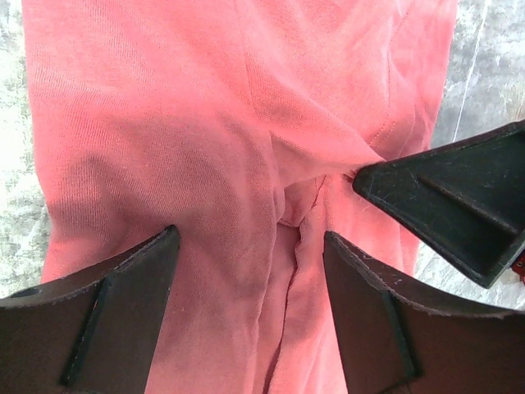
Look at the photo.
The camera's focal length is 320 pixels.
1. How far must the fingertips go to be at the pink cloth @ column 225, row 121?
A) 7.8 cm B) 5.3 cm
B
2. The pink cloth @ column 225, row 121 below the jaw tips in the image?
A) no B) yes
A
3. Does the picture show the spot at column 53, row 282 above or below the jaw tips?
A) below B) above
A
